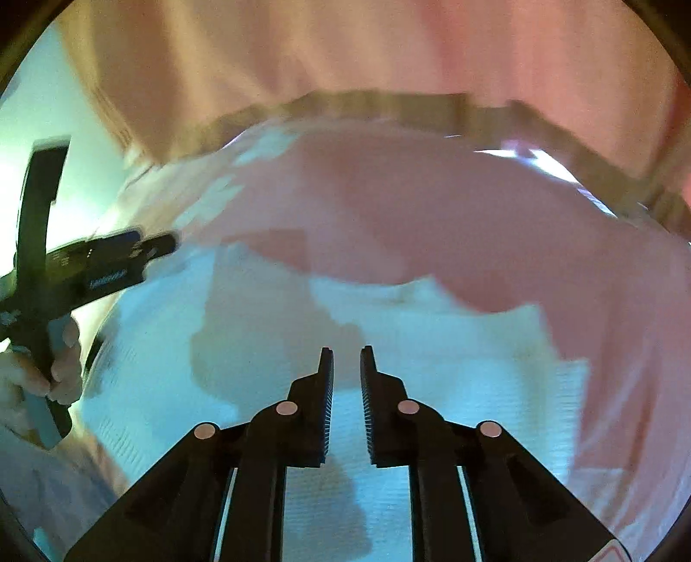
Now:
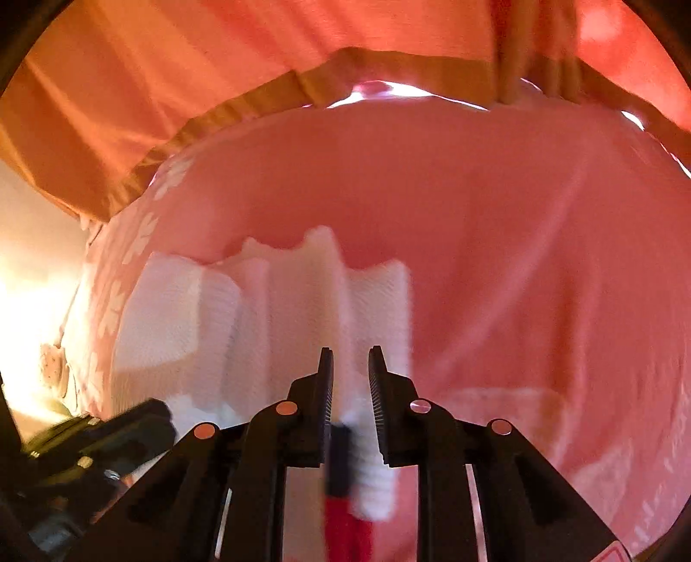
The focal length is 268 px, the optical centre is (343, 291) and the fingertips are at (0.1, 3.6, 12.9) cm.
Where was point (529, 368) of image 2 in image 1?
[621, 453]
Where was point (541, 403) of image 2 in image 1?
[620, 480]
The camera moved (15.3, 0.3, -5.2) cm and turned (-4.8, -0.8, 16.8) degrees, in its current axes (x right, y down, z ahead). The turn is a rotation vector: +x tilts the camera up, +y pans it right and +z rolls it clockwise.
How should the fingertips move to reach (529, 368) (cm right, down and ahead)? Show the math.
Same point in image 1: (621, 453)
Lens distortion: too large to triangulate
Depth by eye ≈ 15.8 cm
Right of the camera ≈ 13.9 cm
Down from the camera ≈ 5.8 cm
Offset = (right, down, depth) − fingertips = (13.9, 5.8, 15.8) − (0.1, 3.6, 12.9) = (13.8, 2.2, 2.9) cm
Between the fingers? no
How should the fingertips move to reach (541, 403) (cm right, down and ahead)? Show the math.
Same point in image 1: (620, 480)
Lens distortion: too large to triangulate
Depth by eye ≈ 14.5 cm
Right of the camera ≈ 14.7 cm
Down from the camera ≈ 8.3 cm
Offset = (right, down, depth) − fingertips = (14.7, 8.3, 14.5) − (0.1, 3.6, 12.9) = (14.6, 4.7, 1.6) cm
Between the fingers? no
